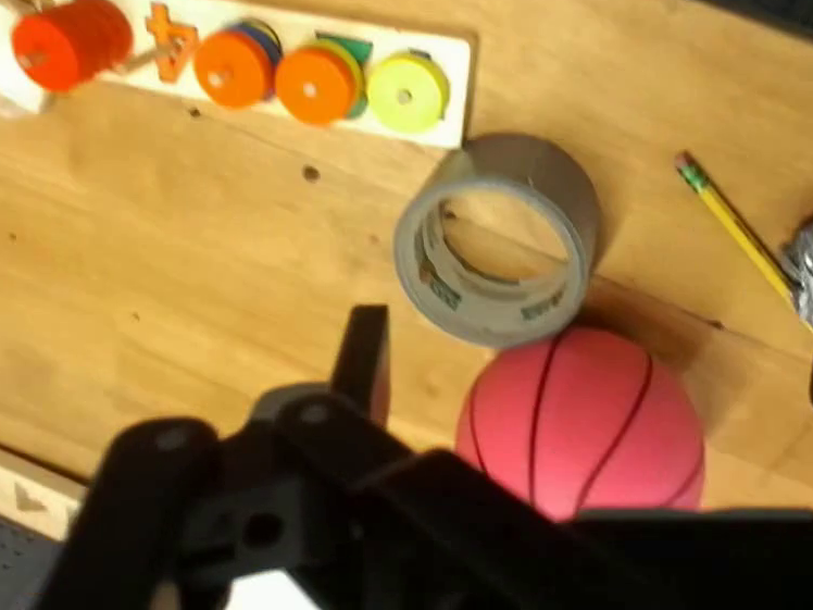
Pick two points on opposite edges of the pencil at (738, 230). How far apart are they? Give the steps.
Actual span ≈ 8.6 cm
Opposite edges: (677, 155), (793, 297)
Span in pixels = √((793 - 677)² + (297 - 155)²) = 183 px
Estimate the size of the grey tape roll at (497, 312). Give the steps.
Actual span ≈ 9.7 cm
Opposite edges: (465, 340), (530, 137)
Span in pixels = √((530 - 465)² + (340 - 137)²) = 213 px
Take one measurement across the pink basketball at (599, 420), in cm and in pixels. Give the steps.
Actual span ≈ 10.1 cm
Opposite edges: (457, 433), (694, 413)
Span in pixels = √((694 - 457)² + (433 - 413)²) = 238 px
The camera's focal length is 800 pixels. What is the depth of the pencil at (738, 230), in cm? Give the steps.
Depth = focal length · actual span / span in pixels = 800 · 8.6 / 183 = 37.6 cm
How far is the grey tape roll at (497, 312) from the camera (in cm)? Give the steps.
Depth = focal length · actual span / span in pixels = 800 · 9.7 / 213 = 36.4 cm
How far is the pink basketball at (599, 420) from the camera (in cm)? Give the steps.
Depth = focal length · actual span / span in pixels = 800 · 10.1 / 238 = 33.9 cm
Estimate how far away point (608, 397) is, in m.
0.32
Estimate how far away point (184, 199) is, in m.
0.45
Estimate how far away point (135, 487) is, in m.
0.10
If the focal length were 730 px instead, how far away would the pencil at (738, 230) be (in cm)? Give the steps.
Depth = focal length · actual span / span in pixels = 730 · 8.6 / 183 = 34.3 cm
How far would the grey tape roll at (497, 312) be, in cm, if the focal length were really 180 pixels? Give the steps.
Depth = focal length · actual span / span in pixels = 180 · 9.7 / 213 = 8.2 cm
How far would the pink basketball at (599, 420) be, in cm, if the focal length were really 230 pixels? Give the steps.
Depth = focal length · actual span / span in pixels = 230 · 10.1 / 238 = 9.8 cm
